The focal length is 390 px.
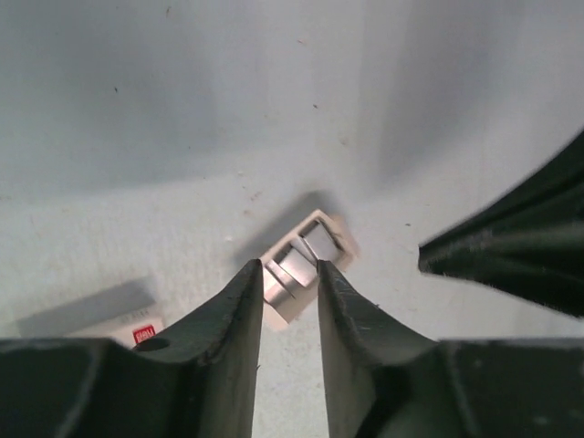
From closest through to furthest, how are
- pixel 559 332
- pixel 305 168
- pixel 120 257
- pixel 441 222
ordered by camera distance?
pixel 120 257 < pixel 305 168 < pixel 441 222 < pixel 559 332

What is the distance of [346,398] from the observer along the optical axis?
0.07 metres

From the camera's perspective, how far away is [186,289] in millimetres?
189

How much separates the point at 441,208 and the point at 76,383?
25.7 centimetres

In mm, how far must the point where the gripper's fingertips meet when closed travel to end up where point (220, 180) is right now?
56

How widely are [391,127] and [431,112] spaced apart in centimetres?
3.0

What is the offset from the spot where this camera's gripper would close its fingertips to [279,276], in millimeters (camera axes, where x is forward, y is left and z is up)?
(64, 6, -13)

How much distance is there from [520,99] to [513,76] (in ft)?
0.06

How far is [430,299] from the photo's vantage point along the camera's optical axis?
288 mm

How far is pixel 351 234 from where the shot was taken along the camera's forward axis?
228mm

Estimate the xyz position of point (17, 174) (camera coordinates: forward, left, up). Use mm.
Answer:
(140, 99, 16)

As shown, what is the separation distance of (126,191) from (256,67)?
0.08 metres

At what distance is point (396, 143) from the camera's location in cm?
22.2

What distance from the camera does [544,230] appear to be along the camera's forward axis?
0.515ft

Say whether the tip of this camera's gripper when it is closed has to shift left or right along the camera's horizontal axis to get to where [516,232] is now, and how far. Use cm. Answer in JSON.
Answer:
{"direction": "right", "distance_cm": 9.6}

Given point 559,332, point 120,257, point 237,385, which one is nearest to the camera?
point 237,385

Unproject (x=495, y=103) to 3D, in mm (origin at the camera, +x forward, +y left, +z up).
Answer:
(251, -132, 75)

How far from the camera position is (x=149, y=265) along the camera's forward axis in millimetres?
176

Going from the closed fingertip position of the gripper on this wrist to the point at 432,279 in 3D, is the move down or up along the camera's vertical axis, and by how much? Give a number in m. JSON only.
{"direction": "down", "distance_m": 0.026}

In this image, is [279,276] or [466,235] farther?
[279,276]

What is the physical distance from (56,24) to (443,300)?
286 mm

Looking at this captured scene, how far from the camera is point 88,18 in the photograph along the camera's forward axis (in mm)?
135

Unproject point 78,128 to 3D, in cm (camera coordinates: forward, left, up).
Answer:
(14.5, 7.9, 3.4)

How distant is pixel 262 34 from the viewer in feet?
0.54

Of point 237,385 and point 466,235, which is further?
point 466,235

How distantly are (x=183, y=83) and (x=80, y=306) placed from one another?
10.4cm

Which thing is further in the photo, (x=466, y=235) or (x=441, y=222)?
(x=441, y=222)
